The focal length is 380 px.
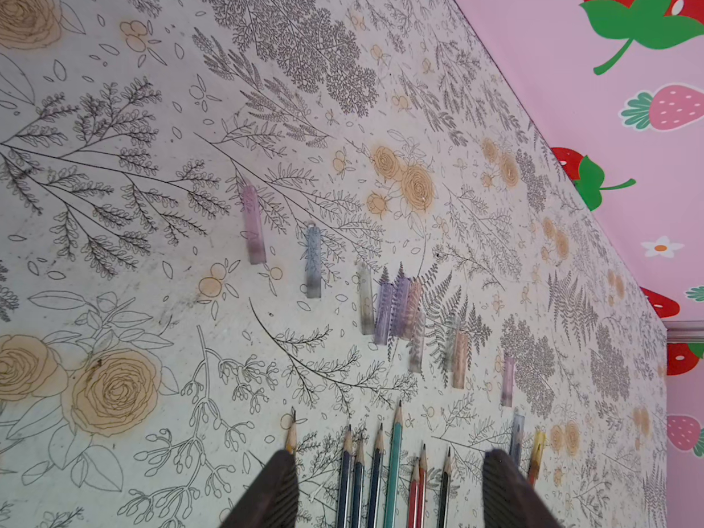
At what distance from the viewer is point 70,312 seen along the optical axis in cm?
19.9

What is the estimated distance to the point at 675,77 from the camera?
0.416 meters

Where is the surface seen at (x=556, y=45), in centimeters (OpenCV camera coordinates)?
(26.0, -26.0, 44.8)

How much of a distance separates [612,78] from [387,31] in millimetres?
318

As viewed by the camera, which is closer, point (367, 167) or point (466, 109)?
point (367, 167)

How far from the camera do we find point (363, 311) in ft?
0.971

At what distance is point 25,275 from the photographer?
192mm

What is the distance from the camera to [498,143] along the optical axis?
446 millimetres

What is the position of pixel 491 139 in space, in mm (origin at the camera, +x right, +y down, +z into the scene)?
(168, -139, 437)

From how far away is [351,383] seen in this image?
28.3 centimetres

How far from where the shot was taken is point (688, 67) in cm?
40.2

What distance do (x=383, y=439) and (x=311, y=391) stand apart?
73 millimetres

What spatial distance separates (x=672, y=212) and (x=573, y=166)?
0.588ft

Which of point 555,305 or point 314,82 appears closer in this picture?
point 314,82

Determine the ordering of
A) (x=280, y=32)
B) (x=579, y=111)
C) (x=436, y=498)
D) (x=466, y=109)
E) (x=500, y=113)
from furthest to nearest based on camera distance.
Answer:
1. (x=579, y=111)
2. (x=500, y=113)
3. (x=466, y=109)
4. (x=436, y=498)
5. (x=280, y=32)

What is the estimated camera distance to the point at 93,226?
20.8 centimetres

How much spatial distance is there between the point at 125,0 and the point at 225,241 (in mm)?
139

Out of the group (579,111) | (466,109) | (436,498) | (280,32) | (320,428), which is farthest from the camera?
(579,111)

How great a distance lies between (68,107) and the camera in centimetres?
20.7

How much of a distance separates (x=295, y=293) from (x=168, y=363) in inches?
3.24

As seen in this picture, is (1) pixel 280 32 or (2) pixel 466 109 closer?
(1) pixel 280 32

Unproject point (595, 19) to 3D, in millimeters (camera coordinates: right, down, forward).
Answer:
(285, -268, 406)

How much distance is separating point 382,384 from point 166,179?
0.197 meters
